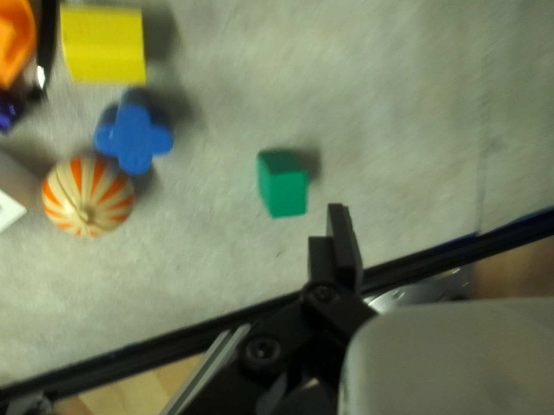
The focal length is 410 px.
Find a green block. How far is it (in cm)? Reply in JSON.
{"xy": [281, 175], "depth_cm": 28.2}
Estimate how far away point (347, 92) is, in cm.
30.9
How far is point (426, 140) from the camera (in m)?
0.349
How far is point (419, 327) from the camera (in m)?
0.076
